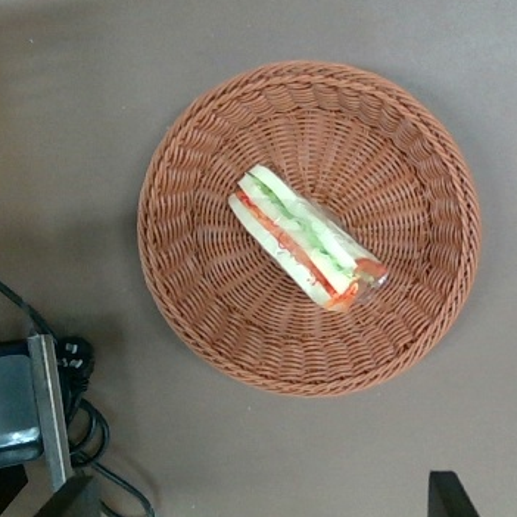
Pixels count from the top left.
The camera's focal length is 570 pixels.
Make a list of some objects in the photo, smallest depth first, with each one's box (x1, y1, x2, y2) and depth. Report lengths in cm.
- wrapped sandwich: [228, 165, 387, 311], 43.6 cm
- brown wicker basket: [138, 62, 480, 396], 50.7 cm

